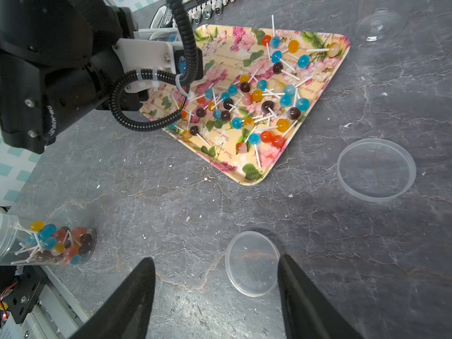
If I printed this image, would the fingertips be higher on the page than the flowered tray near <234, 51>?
no
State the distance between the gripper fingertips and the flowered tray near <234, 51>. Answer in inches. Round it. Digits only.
13
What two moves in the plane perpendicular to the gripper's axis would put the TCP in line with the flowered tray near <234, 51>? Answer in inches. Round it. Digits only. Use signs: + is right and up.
[1, 4]
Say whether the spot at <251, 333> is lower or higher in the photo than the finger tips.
lower
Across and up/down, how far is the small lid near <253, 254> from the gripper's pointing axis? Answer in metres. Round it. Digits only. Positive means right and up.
[0.04, -0.08]
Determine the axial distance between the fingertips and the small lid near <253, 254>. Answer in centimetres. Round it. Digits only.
8
